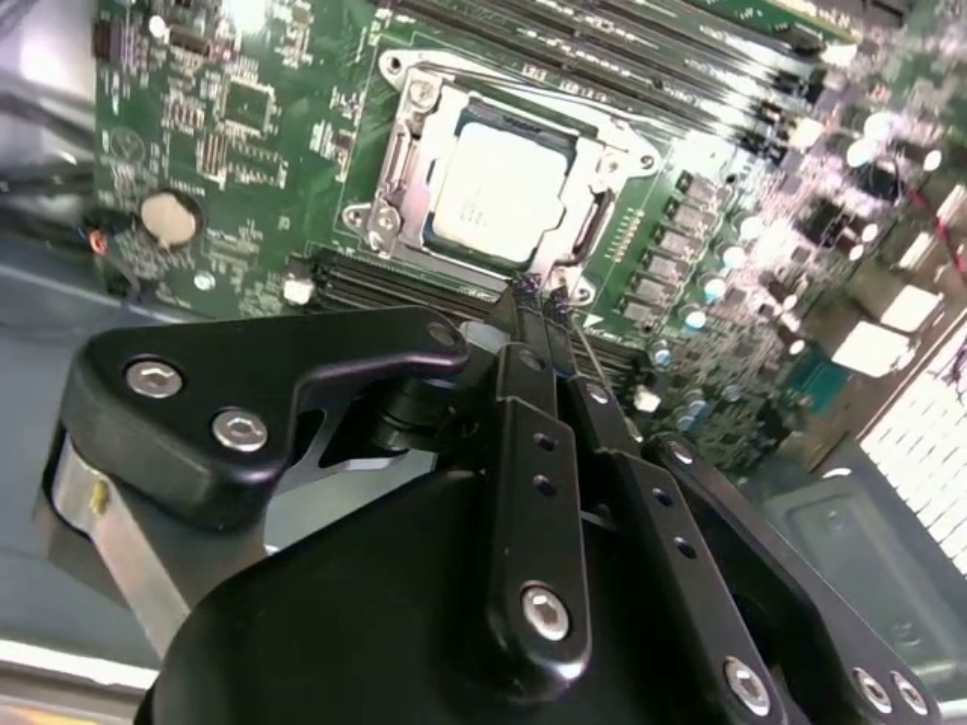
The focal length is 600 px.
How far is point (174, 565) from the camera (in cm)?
6.5
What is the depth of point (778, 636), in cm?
8.9
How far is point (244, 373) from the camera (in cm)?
8.0
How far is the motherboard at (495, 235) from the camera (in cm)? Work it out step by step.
Actual size ≈ 31.0 cm
Endpoints: (117, 235), (949, 235)
Apparent size = 949 - 117 = 832 px
Distance from the camera = focal length * actual size / apparent size = 600 * 31.0 / 832 = 22.4 cm
